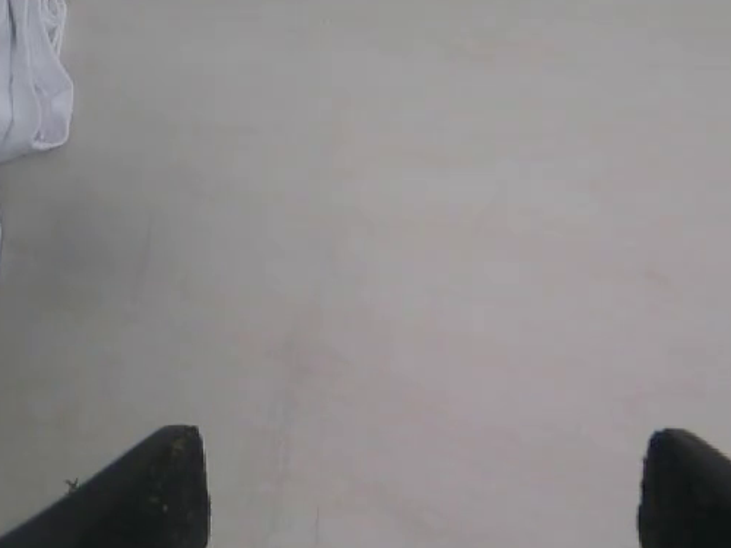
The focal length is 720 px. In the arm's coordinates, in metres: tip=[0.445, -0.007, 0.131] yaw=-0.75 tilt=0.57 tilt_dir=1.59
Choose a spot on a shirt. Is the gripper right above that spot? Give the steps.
Shirt: pixel (2, 89)
Spot straight below the gripper: (587, 391)
Gap right in the image ~ -0.290 m
Gap up in the image ~ 0.136 m
Image right, in the arm's axes = (cos(yaw), sin(yaw)) = (cos(-0.75), sin(-0.75)) = (0.732, -0.682)
Image up, in the arm's axes = (-sin(yaw), cos(yaw)) = (0.682, 0.732)
Move = gap right * image right + gap up * image up = -0.290 * (0.732, -0.682) + 0.136 * (0.682, 0.732) = (-0.120, 0.297) m
Target = tip + move = (0.445, -0.007) + (-0.120, 0.297) = (0.325, 0.290) m
Length of the move = sqrt((-0.120)**2 + 0.297**2) = 0.320 m
Lined up (within 0.02 m)? 0.320 >= 0.02, so no
